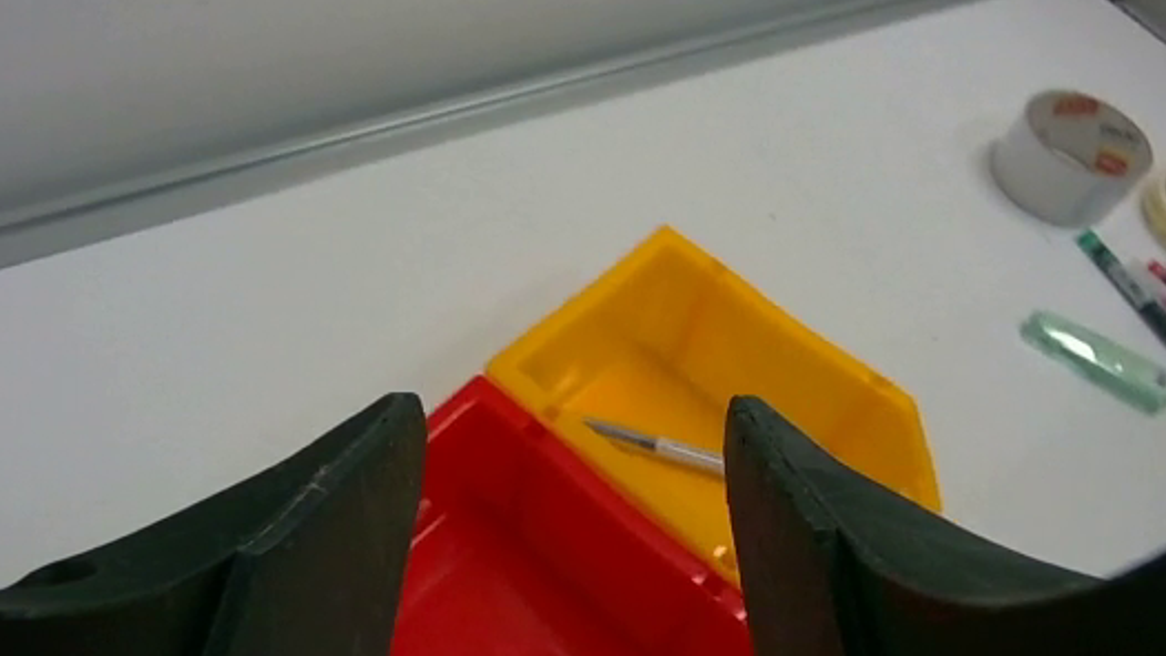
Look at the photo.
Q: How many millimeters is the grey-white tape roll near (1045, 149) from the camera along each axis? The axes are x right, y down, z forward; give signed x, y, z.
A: (273, -104, 533)
